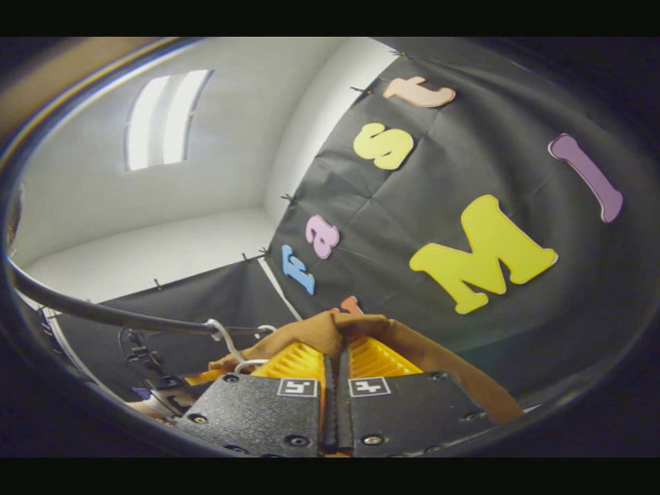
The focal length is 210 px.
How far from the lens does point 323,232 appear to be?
2.916 feet

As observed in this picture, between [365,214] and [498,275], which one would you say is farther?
[365,214]

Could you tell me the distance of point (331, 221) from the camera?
829mm

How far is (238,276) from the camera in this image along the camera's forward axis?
1.318 meters

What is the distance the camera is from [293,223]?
105.1cm

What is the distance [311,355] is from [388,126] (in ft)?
2.226

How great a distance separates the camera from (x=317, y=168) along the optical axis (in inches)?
32.12

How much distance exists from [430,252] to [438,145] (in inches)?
13.86

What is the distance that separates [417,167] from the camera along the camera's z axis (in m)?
0.493

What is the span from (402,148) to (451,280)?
0.459 meters

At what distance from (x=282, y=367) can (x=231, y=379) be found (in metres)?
0.029

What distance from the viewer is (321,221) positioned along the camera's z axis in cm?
87.6

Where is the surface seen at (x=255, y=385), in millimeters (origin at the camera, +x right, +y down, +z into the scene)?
(-30, 61, 60)

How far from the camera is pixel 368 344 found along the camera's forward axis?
0.108 metres

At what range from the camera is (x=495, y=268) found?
0.404 m

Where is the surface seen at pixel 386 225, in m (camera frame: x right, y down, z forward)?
(0.179, -0.080, 0.643)

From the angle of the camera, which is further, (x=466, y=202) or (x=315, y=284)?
(x=315, y=284)

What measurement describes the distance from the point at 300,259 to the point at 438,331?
2.456 feet

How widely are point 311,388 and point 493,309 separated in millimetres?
631

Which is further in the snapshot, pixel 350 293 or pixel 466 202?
pixel 350 293

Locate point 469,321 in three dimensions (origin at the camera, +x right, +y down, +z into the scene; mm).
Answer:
(451, 259, 511)

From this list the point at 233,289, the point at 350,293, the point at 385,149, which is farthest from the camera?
the point at 233,289

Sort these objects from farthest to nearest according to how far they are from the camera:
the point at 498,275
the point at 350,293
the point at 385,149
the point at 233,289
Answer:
the point at 233,289 > the point at 350,293 > the point at 385,149 > the point at 498,275
